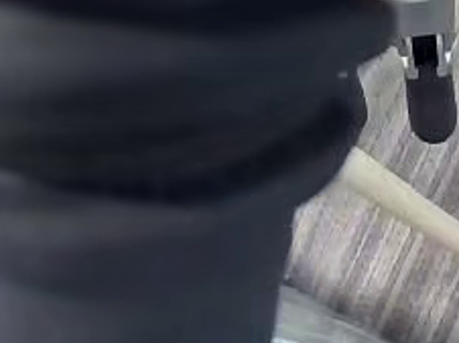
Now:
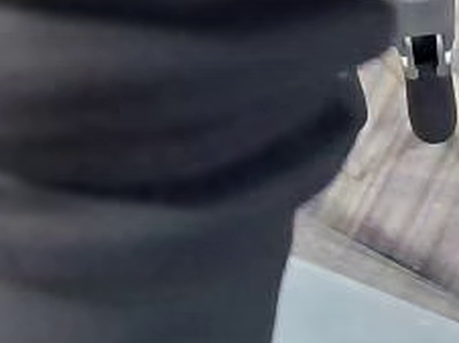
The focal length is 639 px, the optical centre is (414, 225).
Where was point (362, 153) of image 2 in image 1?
hidden
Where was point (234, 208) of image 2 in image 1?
on the gripper
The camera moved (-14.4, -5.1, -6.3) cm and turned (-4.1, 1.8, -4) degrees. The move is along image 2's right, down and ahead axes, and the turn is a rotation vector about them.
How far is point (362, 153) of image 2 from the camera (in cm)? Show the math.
Same point in image 1: hidden, so can't triangulate
Depth: about 79.2 cm
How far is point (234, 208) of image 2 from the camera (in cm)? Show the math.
Same point in image 1: it moves with the camera, so can't triangulate
Depth: about 5.3 cm
